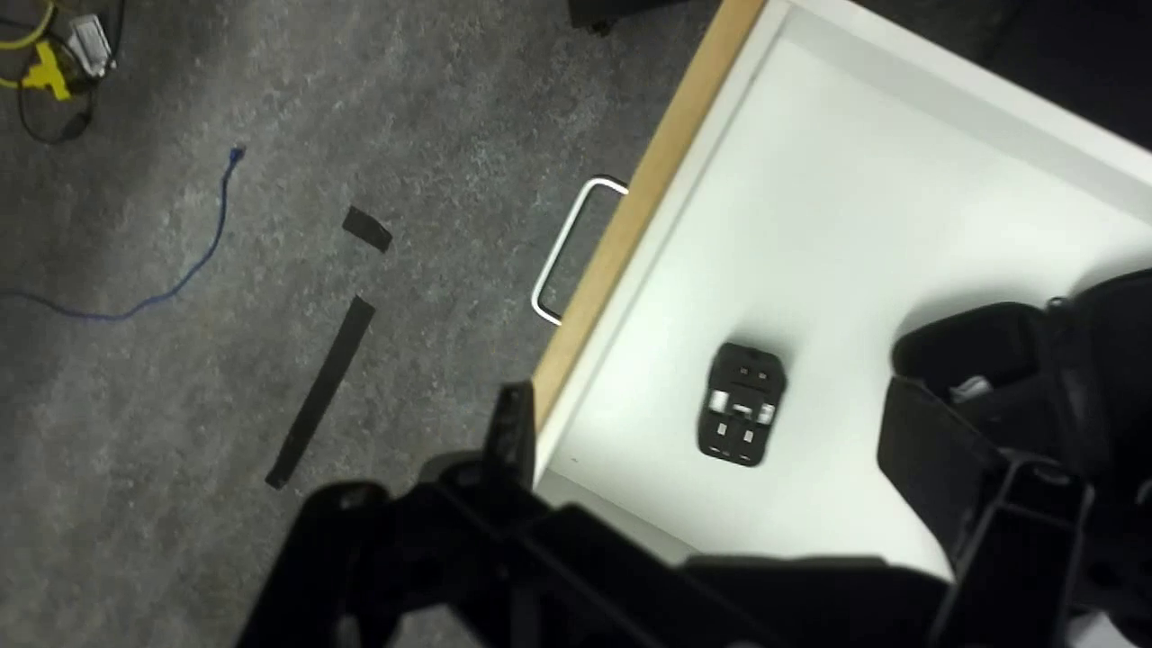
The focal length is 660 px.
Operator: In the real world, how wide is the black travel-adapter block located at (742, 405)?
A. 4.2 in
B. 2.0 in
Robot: B.
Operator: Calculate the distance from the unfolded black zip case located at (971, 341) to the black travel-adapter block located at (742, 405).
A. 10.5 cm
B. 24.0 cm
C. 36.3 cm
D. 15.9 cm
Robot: D.
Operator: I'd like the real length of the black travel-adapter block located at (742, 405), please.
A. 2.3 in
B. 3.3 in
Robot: B.
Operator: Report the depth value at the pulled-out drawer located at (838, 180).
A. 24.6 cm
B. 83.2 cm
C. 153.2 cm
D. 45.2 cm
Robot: D.
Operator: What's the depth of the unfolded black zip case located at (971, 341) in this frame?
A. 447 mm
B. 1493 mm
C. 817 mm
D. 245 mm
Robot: A.
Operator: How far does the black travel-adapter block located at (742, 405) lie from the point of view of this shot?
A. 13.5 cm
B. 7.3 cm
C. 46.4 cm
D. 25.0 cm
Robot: C.
